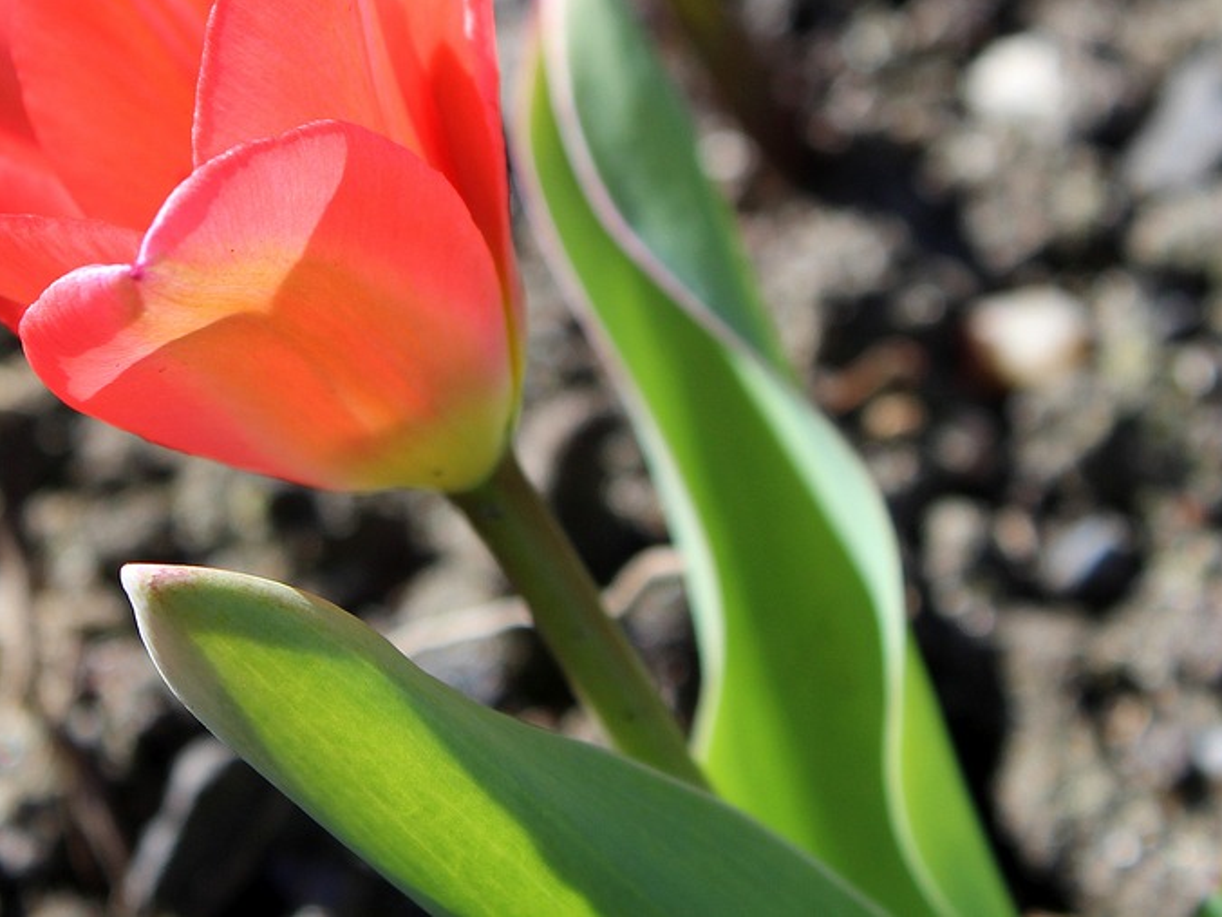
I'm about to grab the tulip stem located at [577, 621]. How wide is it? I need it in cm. 0.5 centimeters
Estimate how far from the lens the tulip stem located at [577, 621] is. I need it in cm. 22.7 centimeters
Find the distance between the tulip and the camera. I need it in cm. 19.8 centimeters
